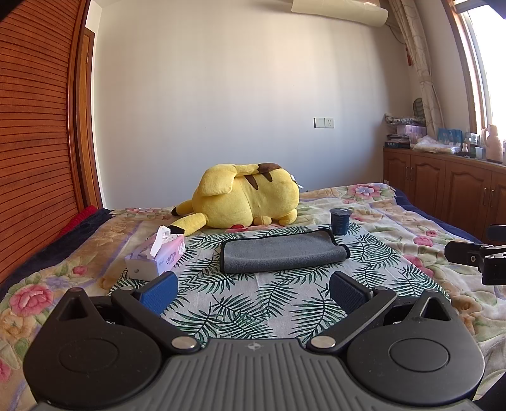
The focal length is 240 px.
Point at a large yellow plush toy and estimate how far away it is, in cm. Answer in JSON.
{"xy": [232, 194], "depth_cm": 78.1}
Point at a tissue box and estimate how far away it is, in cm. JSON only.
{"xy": [141, 268], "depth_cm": 45.4}
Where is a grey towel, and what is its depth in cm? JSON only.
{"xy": [311, 248], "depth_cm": 55.5}
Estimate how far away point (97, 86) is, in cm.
142.1
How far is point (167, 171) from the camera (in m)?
1.727
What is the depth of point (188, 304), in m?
0.381
